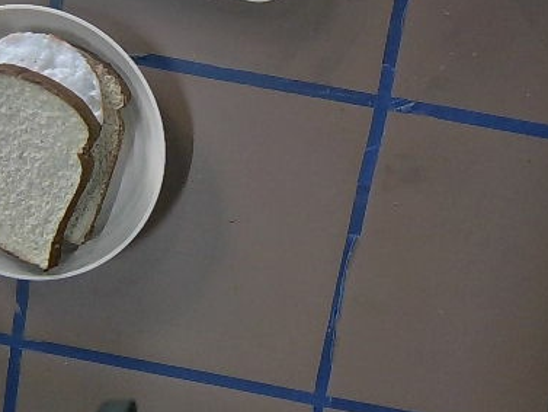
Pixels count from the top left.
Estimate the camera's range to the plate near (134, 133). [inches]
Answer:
19.7 in
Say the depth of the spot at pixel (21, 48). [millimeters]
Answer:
472 mm
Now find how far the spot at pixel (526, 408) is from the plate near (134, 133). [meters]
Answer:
0.366 m
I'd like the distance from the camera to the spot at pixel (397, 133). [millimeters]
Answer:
487 mm
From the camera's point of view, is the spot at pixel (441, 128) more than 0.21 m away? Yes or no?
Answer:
Yes
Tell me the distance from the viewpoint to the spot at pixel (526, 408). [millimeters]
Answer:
528 mm
